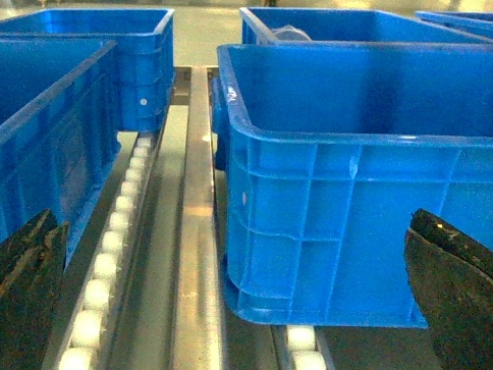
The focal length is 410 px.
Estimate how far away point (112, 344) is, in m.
0.34
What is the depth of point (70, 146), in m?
0.41
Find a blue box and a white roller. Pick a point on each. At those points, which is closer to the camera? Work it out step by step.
Blue box: at (309, 222), depth ≈ 28.6 cm
White roller: at (90, 321), depth ≈ 34.3 cm
Compare the depths: 28.6 < 34.3
Closer to the camera: blue box
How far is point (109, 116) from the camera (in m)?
0.58
